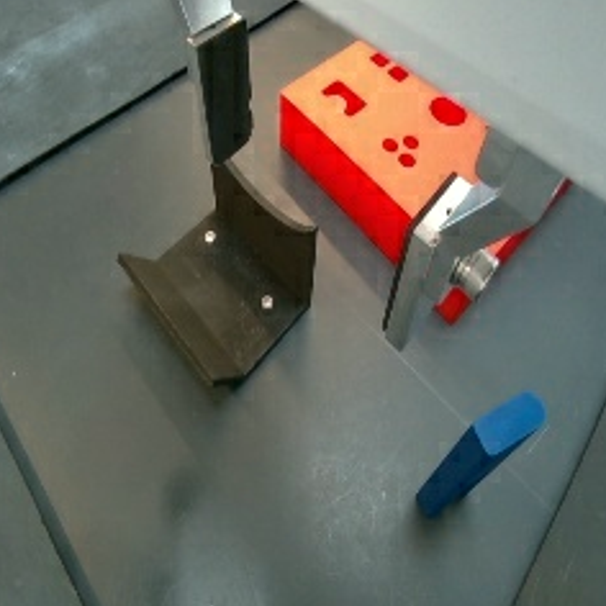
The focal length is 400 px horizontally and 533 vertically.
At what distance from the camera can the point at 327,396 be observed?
31.4cm

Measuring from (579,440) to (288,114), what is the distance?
328 mm

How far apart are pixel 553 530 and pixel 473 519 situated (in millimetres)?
49

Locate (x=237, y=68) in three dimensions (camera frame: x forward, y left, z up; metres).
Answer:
(0.143, 0.024, 0.064)

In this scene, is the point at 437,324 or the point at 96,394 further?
the point at 437,324

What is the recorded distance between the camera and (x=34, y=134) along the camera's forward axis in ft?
1.32

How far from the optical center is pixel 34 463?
27.9 cm

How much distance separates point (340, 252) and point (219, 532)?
20.7 centimetres

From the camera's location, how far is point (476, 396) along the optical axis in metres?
0.32

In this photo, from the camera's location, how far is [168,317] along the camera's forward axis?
0.29 meters

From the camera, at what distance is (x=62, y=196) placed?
0.39 meters

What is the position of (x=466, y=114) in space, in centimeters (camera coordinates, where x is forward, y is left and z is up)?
(39.7, -16.0, 14.0)

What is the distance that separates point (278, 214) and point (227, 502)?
163 mm

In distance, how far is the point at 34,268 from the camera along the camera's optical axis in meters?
0.35

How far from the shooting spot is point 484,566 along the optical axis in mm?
268

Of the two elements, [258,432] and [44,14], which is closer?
[258,432]

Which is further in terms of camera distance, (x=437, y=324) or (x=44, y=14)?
(x=44, y=14)
